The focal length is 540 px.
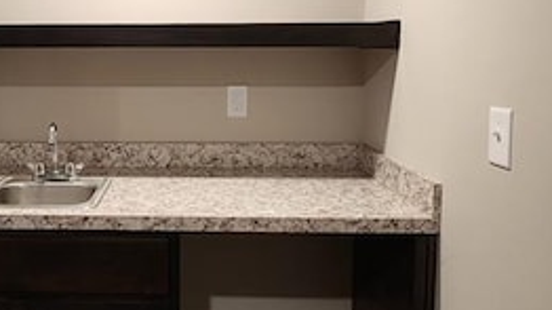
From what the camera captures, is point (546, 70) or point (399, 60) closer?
point (546, 70)

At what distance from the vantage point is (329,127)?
2133 mm

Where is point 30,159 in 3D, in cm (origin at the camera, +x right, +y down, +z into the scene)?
(-94, 2, 194)

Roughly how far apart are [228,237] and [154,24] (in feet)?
2.81

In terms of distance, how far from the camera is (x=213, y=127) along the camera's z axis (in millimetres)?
2063

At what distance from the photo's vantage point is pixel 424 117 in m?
1.61

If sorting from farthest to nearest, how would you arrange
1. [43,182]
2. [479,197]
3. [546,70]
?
[43,182]
[479,197]
[546,70]

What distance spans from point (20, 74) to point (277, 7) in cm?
101

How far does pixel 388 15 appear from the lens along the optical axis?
1.82m

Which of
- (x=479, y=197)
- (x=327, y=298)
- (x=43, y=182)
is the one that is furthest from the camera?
(x=327, y=298)

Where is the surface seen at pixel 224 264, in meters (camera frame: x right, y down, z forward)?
(-0.22, 0.42, 2.15)

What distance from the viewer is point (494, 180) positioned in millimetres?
1279

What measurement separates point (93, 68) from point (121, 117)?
0.70 feet

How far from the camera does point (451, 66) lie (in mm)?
1430

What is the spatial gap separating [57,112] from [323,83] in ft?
3.33

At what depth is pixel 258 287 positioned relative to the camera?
219 centimetres

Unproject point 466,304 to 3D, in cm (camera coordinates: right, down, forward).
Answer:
(42, 34, 145)

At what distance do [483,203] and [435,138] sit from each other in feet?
0.92

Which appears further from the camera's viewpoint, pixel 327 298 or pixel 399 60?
pixel 327 298

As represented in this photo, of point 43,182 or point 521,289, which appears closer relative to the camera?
point 521,289

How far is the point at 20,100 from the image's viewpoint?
190cm

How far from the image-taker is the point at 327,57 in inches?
82.0

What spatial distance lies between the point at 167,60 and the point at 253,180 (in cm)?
55
